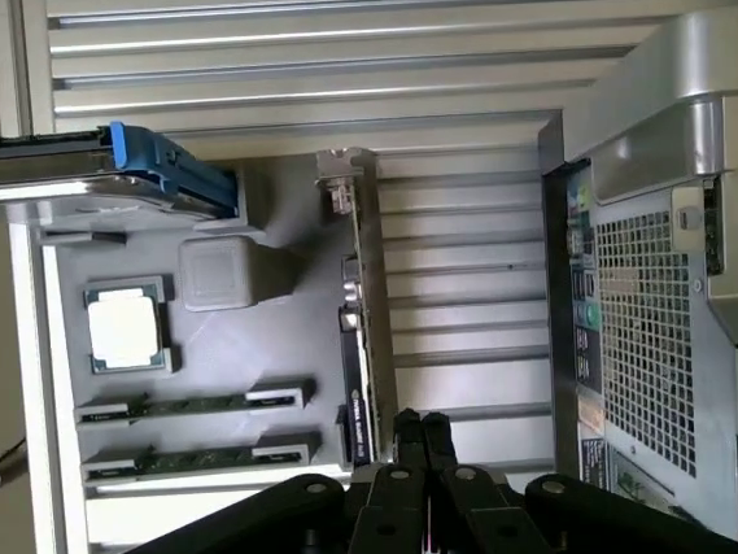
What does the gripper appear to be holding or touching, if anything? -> Nothing, as far as can be seen
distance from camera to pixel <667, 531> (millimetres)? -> 83 millimetres
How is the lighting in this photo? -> The light is uneven, with some pale surfaces washed out to white and darker shadows around the parts.
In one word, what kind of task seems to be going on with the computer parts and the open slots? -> Assembly
